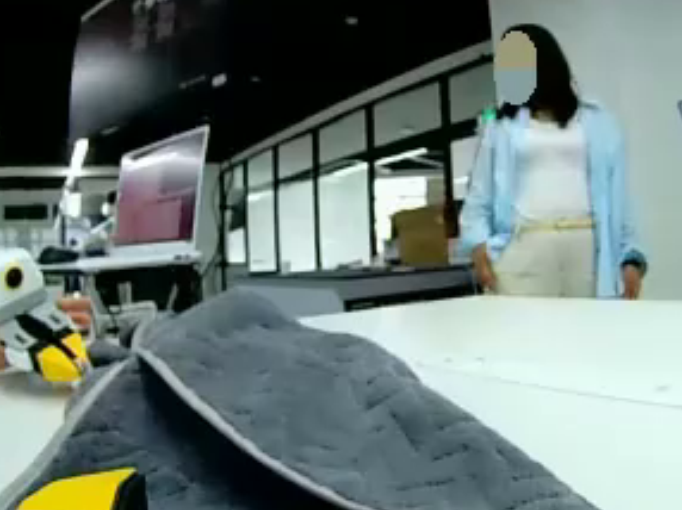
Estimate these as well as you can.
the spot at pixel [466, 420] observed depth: 21.4 cm.
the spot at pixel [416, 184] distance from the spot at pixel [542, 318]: 385.8 cm.
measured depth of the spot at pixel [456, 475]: 18.5 cm.
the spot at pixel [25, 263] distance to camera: 44.9 cm.
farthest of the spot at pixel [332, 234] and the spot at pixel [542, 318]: The spot at pixel [332, 234].
